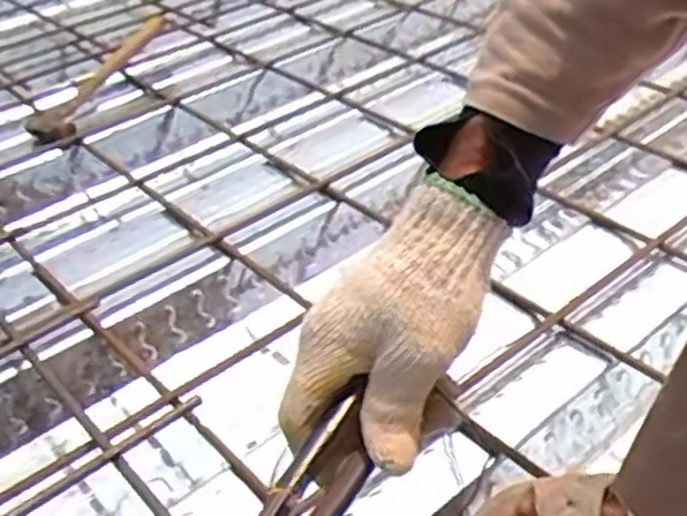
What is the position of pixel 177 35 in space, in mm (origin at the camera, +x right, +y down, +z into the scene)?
(-255, -341, 1277)

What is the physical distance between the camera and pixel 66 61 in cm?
124.3

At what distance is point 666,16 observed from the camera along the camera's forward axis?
0.400 metres

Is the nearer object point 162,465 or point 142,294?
point 162,465

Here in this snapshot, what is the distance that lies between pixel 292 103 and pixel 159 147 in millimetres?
238

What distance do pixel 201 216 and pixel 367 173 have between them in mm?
190

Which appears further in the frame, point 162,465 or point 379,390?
point 162,465

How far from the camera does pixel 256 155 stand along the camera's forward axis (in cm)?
104.1

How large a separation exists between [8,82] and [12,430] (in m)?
0.679

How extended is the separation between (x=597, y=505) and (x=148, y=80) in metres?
0.915

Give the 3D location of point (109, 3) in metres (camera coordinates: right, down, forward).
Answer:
(-0.419, -0.456, 1.489)

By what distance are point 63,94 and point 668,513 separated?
1.073 meters

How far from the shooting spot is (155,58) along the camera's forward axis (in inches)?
48.07

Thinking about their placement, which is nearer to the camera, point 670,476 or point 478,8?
point 670,476

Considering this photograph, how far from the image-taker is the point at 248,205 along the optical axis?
875 millimetres

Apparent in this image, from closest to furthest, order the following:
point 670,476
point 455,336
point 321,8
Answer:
1. point 670,476
2. point 455,336
3. point 321,8

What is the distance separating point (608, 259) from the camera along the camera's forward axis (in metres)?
0.805

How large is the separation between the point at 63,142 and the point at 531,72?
2.504ft

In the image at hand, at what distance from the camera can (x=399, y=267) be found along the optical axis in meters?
0.402

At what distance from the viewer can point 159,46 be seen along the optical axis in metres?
1.240

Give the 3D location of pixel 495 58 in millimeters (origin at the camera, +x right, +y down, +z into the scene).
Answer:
(75, -98, 412)

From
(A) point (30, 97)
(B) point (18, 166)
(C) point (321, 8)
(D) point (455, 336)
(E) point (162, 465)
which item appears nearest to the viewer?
(D) point (455, 336)

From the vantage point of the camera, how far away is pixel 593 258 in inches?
31.63
